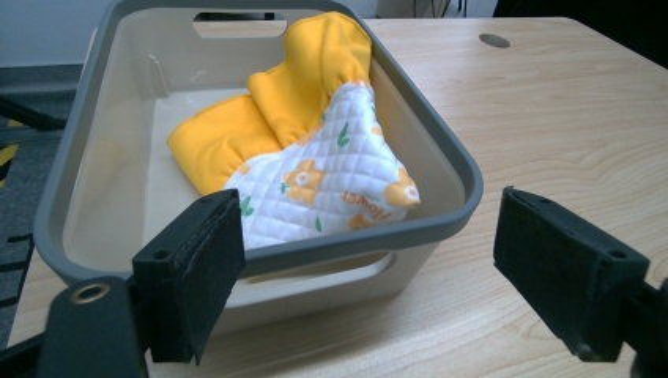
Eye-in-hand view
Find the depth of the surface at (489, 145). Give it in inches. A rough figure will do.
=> 13 in
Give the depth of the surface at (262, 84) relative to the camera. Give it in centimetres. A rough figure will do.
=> 26 cm
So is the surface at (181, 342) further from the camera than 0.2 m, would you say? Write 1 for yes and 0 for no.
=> 0
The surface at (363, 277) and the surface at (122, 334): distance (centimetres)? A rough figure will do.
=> 13 cm
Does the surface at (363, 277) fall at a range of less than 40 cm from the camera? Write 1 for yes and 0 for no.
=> 1
